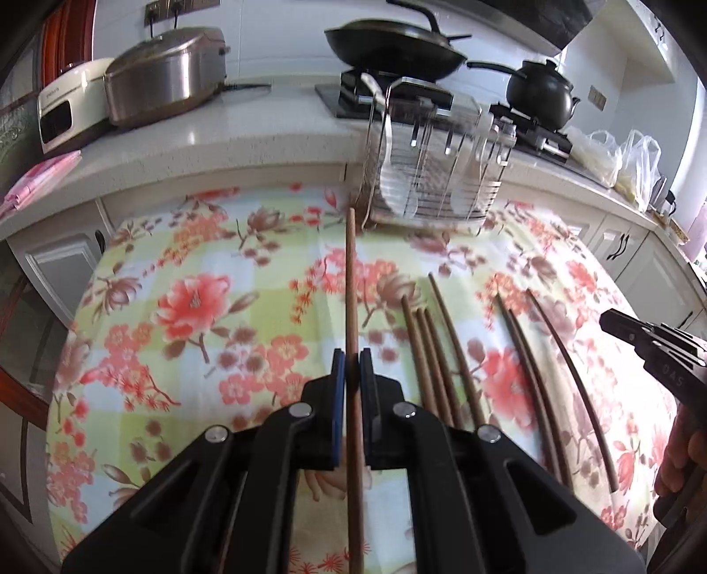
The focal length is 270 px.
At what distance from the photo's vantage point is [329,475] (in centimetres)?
14.4

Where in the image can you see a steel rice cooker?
(165, 79)

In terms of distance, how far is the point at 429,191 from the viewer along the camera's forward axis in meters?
0.286

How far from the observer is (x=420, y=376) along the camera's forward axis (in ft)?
0.646

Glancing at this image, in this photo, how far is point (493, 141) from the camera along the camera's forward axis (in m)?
0.223

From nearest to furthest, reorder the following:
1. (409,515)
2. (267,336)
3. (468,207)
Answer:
(409,515) → (267,336) → (468,207)

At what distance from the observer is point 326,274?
261 millimetres

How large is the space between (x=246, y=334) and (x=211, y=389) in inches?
2.14

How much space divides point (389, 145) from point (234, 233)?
0.198 metres

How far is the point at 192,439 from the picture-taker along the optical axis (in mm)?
144

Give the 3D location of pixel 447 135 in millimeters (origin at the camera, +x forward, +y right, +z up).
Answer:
(225, 94, 154)

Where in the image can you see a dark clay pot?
(541, 92)

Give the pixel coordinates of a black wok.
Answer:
[393, 48]

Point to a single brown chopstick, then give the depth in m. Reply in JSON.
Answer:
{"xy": [351, 282], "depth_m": 0.161}

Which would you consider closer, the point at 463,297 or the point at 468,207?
the point at 463,297

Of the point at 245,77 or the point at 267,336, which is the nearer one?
the point at 267,336

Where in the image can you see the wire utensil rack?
[426, 176]

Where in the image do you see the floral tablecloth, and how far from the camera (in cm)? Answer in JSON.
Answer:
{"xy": [199, 274], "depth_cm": 24.4}

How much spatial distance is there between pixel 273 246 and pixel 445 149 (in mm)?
208

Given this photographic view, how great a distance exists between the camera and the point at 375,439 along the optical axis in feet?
0.218

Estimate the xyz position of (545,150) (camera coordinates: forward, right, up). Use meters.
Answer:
(0.493, 0.491, 0.357)

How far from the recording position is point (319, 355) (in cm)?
20.3

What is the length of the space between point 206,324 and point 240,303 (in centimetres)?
3.7
